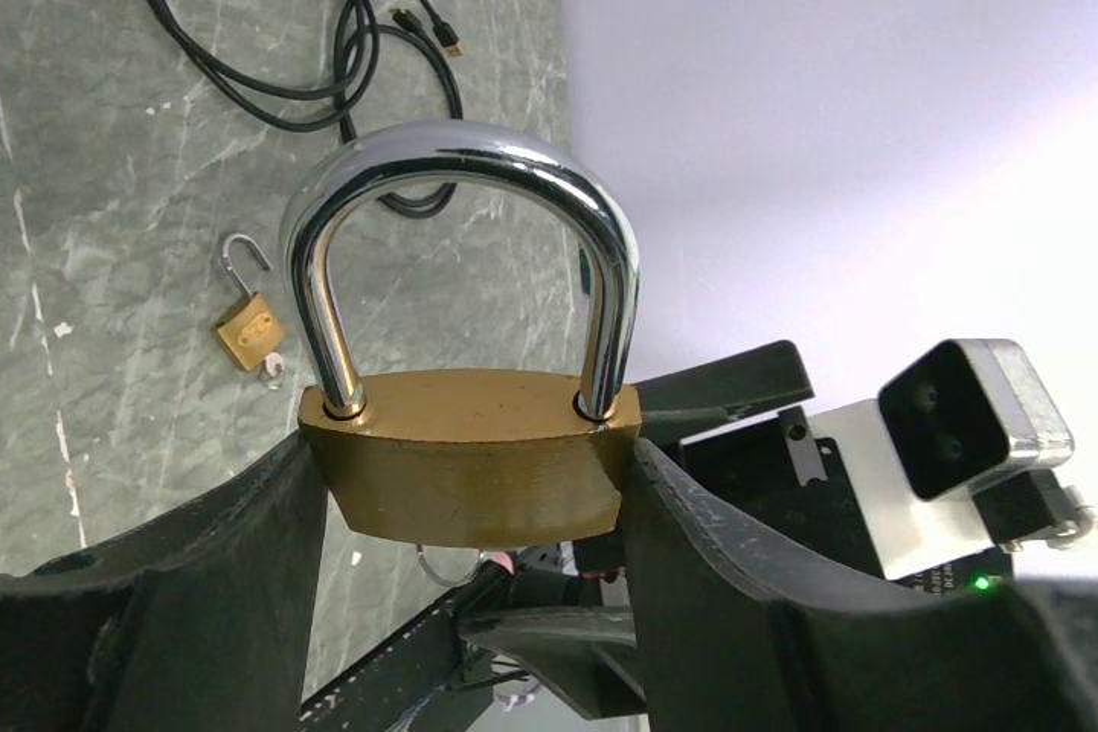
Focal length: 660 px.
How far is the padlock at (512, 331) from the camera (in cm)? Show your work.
Real size ≈ 5.3 cm
Edges: (307, 344), (631, 324)
Apparent size = √((631 - 307)² + (344 - 324)²) = 325 px
Distance = focal length × real size / apparent size = 660 × 5.3 / 325 = 10.8 cm
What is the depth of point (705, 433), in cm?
25.0
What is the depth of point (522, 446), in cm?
12.0
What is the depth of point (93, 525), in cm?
31.2
